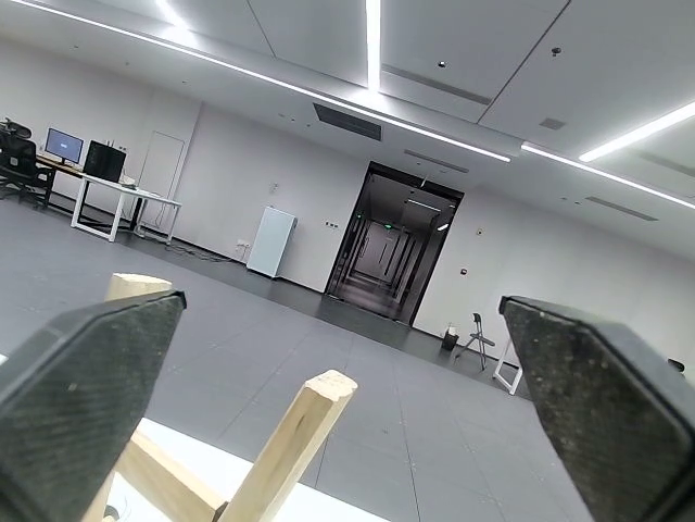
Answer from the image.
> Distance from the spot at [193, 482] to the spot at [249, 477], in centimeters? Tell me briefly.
About 4.0 cm.
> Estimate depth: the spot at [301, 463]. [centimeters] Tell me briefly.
Around 20.0 cm.
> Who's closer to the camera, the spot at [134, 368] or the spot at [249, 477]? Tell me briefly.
The spot at [134, 368] sits closer.
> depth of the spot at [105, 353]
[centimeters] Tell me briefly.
Maybe 6.3 cm.
